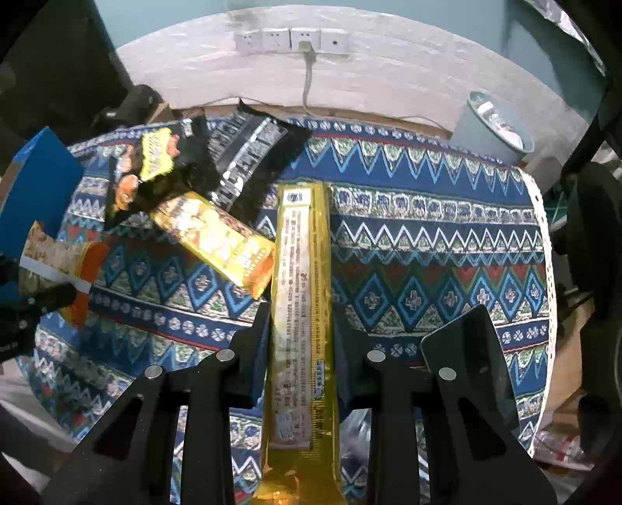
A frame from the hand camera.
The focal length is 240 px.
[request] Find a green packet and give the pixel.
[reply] not in this picture
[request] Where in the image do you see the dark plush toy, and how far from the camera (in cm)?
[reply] not in the image
